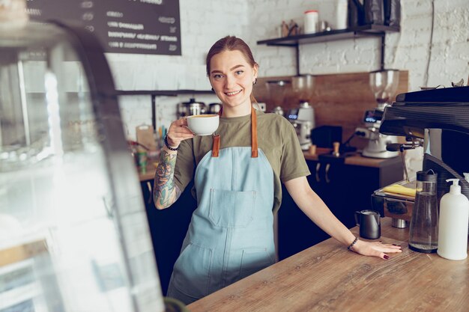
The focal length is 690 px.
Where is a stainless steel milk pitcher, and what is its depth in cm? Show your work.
Position in the image: (368, 224)
Opposite edges: (362, 210), (375, 239)
Apparent size = √((375 - 362)² + (239 - 210)²) = 32 px
Physical size ≈ 11.5 cm
Depth = focal length × physical size / apparent size = 690 × 11.5 / 32 = 248.0 cm
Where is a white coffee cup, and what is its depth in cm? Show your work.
Position in the image: (203, 123)
Opposite edges: (187, 124), (219, 123)
Apparent size = √((219 - 187)² + (124 - 123)²) = 32 px
Physical size ≈ 10.2 cm
Depth = focal length × physical size / apparent size = 690 × 10.2 / 32 = 219.9 cm
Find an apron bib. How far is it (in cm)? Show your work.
Position in the image: (226, 222)
Opposite edges: (201, 297), (253, 110)
Apparent size = √((253 - 201)² + (297 - 110)²) = 194 px
Physical size ≈ 72.1 cm
Depth = focal length × physical size / apparent size = 690 × 72.1 / 194 = 256.4 cm
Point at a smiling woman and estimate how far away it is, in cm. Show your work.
Position in the image: (237, 182)
Opposite edges: (234, 38), (239, 278)
Apparent size = √((239 - 234)² + (278 - 38)²) = 240 px
Physical size ≈ 90.0 cm
Depth = focal length × physical size / apparent size = 690 × 90.0 / 240 = 258.8 cm
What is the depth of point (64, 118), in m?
1.591
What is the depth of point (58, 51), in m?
1.548
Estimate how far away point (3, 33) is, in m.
1.554
